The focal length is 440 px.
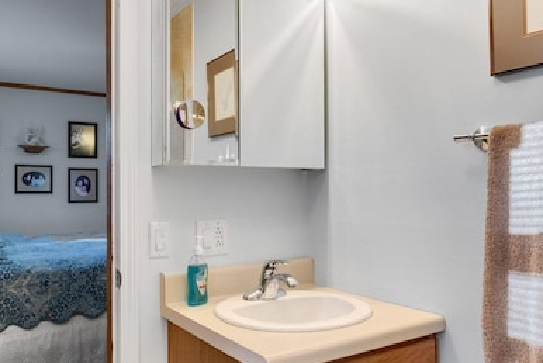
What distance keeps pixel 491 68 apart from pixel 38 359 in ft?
8.99

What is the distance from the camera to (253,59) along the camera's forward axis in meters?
1.53

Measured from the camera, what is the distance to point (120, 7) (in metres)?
1.35

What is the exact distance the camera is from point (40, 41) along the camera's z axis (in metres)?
3.43

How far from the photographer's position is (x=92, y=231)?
16.5 feet

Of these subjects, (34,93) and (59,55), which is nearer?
(59,55)

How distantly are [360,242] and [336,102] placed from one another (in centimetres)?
52

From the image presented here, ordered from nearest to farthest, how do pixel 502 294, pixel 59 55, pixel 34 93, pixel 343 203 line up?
pixel 502 294 < pixel 343 203 < pixel 59 55 < pixel 34 93

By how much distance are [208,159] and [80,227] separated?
4.25m

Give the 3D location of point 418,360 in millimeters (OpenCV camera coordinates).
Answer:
(404, 505, 1320)

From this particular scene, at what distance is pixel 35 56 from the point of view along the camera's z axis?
3.80m

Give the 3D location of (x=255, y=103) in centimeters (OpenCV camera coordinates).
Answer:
(-6, -27, 153)

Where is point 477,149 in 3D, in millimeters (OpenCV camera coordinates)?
(543, -85, 1291)

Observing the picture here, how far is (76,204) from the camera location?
16.6ft

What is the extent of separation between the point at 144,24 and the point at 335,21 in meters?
0.72

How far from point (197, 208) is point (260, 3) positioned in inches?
29.3

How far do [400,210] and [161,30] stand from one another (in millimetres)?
952

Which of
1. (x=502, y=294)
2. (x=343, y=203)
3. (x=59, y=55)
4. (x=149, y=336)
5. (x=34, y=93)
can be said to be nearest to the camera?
(x=502, y=294)

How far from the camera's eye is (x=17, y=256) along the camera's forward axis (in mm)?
2889

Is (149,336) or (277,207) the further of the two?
(277,207)

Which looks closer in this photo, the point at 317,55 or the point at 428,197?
the point at 428,197

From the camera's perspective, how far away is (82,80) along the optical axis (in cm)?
467

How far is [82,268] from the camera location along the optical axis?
273 centimetres
